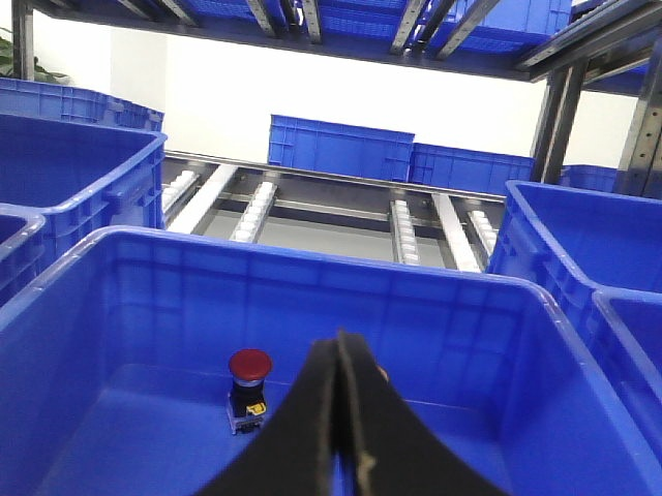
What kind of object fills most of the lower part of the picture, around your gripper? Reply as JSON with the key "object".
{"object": "blue plastic crate"}
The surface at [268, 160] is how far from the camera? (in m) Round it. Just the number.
1.52
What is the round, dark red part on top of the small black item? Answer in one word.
Button
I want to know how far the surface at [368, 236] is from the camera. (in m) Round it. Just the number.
1.12
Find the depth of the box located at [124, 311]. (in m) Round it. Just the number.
0.52
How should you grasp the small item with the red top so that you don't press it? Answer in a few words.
Grip the black body by its sides.
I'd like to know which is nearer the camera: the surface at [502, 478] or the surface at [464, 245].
surface at [502, 478]
